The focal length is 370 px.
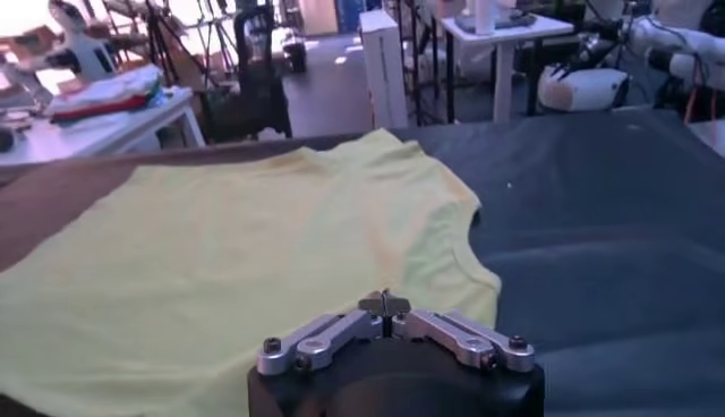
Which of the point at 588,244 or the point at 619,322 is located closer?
the point at 619,322

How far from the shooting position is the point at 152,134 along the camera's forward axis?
44.27 inches

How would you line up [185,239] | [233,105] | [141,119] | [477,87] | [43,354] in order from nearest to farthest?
[43,354] < [185,239] < [141,119] < [233,105] < [477,87]

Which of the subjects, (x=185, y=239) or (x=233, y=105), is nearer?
(x=185, y=239)

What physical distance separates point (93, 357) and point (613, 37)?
5.672 feet

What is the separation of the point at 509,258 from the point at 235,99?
1.96 m

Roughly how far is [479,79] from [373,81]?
7.731 ft

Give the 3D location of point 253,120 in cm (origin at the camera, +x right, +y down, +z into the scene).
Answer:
(-60.1, -50.8, 201.5)

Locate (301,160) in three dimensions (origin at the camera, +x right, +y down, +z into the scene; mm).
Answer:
(-105, -91, 630)

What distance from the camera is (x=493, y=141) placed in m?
0.60

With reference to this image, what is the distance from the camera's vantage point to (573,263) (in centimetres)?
35.3

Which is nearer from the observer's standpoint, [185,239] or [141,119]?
[185,239]

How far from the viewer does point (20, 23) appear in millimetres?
3353

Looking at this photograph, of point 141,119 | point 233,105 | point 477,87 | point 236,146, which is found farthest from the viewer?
point 477,87

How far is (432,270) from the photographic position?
1.208 feet

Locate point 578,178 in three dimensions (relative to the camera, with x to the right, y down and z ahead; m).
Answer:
(0.274, -0.046, 0.474)

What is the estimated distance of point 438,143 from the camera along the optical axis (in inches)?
24.35

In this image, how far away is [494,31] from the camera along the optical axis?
1305 mm

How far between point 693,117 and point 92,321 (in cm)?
219.1

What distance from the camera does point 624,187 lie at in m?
0.44

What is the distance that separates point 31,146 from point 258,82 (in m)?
1.21

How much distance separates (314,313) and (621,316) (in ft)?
0.84

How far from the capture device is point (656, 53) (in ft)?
5.41
